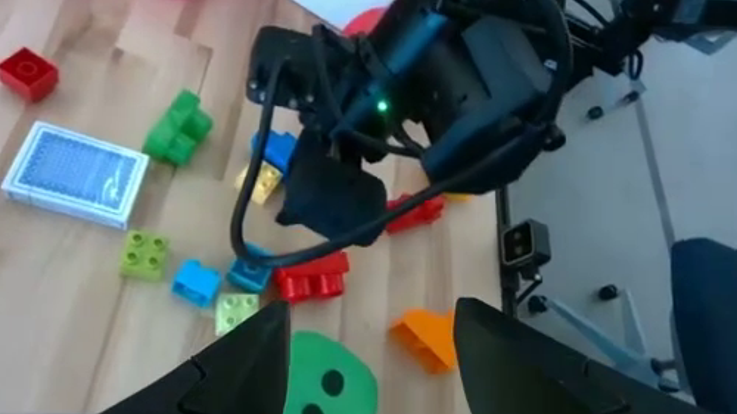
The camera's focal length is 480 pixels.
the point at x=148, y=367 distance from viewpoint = 34.2 cm
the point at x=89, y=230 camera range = 36.7 cm
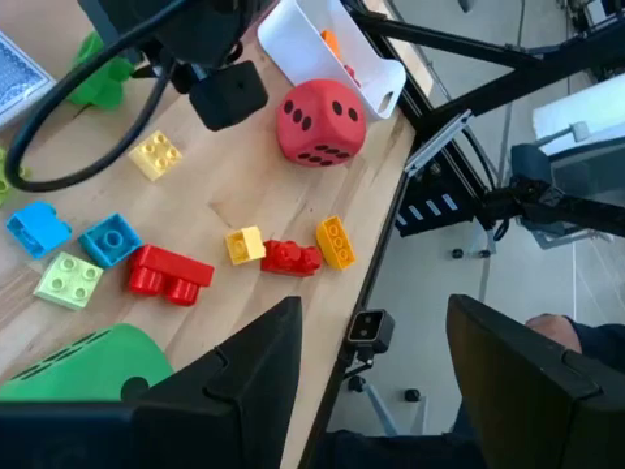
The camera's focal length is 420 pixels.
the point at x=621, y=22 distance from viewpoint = 53.4 cm
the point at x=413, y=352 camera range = 197.8 cm
